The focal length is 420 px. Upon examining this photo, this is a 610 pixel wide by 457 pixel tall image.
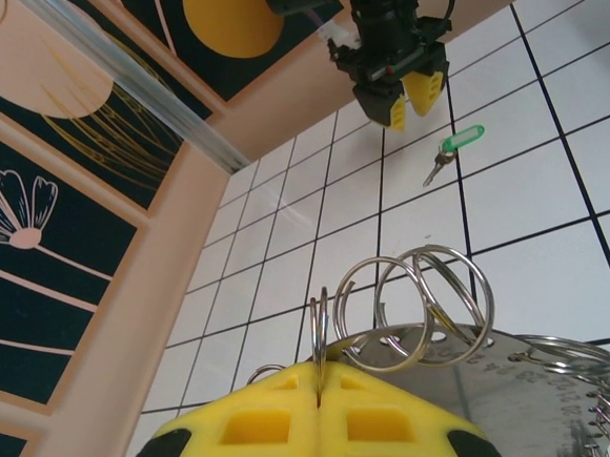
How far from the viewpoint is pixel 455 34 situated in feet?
2.106

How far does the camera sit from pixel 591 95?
14.93 inches

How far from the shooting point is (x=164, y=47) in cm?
78.7

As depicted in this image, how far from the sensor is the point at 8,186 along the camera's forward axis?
61.2 cm

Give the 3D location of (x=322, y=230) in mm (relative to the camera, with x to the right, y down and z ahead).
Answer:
(23, 3, 552)

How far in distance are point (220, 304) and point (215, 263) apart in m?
0.108

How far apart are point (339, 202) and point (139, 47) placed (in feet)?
1.731

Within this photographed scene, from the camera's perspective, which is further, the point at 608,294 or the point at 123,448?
the point at 123,448

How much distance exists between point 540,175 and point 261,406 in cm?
37.6

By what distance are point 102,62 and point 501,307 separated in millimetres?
812

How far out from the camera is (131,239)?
73.0 centimetres

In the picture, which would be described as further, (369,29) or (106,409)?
(106,409)

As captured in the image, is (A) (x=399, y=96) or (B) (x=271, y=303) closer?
(A) (x=399, y=96)

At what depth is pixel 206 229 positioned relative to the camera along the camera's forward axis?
0.830 m

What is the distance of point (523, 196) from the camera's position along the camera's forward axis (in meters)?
0.368

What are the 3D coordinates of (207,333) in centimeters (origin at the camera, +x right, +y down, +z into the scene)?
(-13.9, 15.1, 59.8)

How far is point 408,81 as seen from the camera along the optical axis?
449mm
